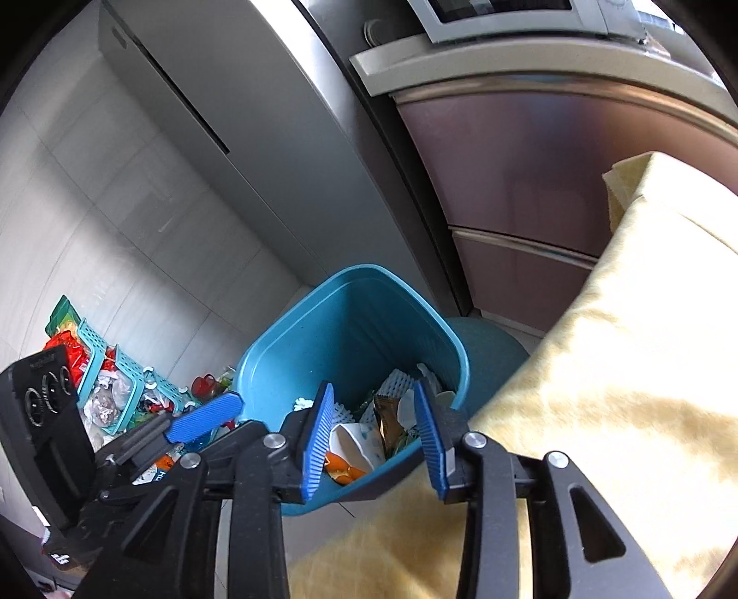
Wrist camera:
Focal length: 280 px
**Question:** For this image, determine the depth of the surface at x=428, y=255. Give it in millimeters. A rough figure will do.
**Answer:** 648 mm

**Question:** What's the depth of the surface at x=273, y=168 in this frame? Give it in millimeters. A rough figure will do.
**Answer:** 615 mm

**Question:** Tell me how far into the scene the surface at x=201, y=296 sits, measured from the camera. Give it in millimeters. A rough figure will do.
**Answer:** 1172 mm

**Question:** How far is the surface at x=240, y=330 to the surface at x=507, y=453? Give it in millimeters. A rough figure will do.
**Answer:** 1481 mm

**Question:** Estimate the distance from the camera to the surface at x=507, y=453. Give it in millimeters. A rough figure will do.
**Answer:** 68 mm

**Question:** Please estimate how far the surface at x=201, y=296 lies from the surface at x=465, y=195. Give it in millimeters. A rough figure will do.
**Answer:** 1207 mm

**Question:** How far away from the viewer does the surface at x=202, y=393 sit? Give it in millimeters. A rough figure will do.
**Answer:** 1169 mm

